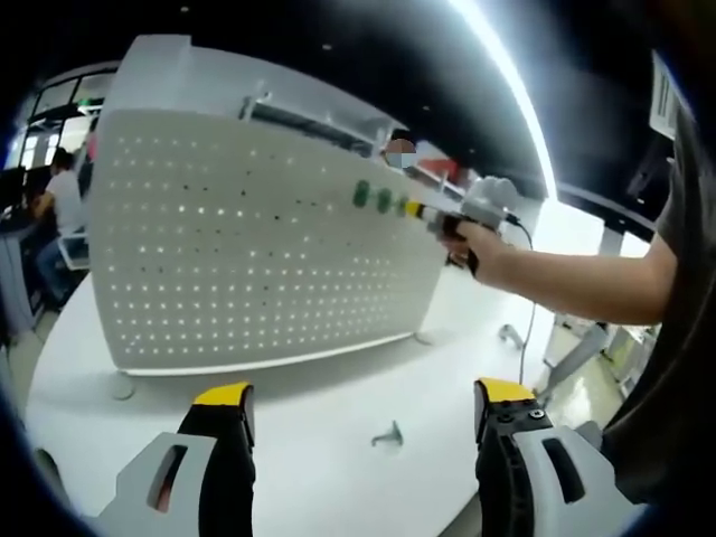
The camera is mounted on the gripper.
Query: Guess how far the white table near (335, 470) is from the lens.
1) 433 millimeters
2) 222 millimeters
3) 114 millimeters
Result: 2) 222 millimeters
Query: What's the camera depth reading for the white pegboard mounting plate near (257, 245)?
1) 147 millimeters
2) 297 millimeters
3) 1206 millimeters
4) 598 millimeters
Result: 2) 297 millimeters
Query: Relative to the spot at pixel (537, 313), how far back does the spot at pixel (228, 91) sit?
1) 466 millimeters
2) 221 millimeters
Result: 1) 466 millimeters
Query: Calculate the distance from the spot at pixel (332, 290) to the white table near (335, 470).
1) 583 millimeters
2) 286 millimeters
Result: 2) 286 millimeters
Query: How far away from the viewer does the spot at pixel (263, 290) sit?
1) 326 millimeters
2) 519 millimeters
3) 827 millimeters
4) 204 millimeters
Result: 1) 326 millimeters
